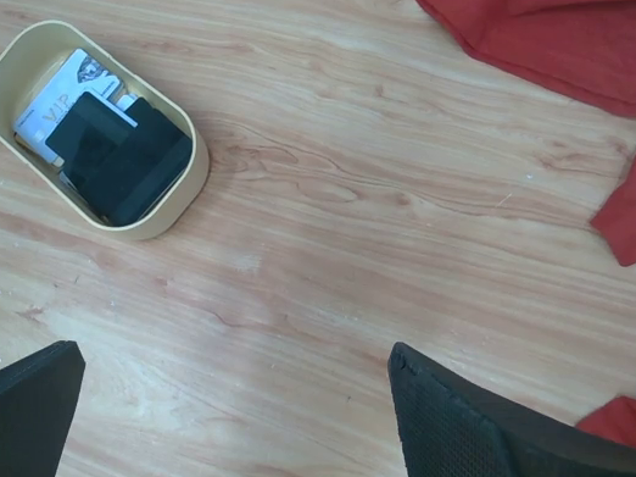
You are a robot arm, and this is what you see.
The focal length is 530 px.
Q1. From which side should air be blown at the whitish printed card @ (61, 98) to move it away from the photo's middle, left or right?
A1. right

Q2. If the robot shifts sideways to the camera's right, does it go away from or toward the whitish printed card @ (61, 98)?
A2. away from

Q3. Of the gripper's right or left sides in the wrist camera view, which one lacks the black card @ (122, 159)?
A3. right

